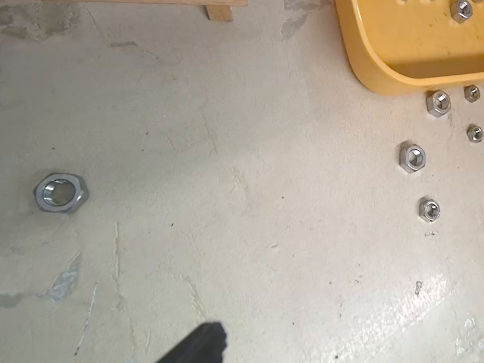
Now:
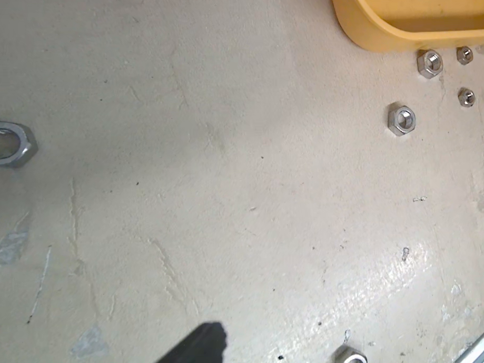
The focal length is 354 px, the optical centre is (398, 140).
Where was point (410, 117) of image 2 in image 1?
[420, 154]
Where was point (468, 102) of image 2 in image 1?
[477, 138]
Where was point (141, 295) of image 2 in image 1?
[174, 328]
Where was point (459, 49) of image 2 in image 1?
[466, 88]
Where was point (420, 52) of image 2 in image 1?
[428, 93]
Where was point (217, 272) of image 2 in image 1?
[241, 307]
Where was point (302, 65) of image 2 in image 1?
[319, 110]
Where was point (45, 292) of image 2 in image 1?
[91, 325]
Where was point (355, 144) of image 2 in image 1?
[369, 182]
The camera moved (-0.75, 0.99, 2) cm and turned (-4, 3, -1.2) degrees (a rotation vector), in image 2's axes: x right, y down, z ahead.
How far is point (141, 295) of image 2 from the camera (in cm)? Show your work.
Same point in image 1: (174, 328)
Lens distortion: small, but non-square pixels can throw off triangulation
Depth by eye ≈ 22.7 cm
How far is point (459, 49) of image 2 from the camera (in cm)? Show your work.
Same point in image 1: (466, 88)
Lens distortion: small, but non-square pixels can throw off triangulation
Depth by eye ≈ 38.8 cm
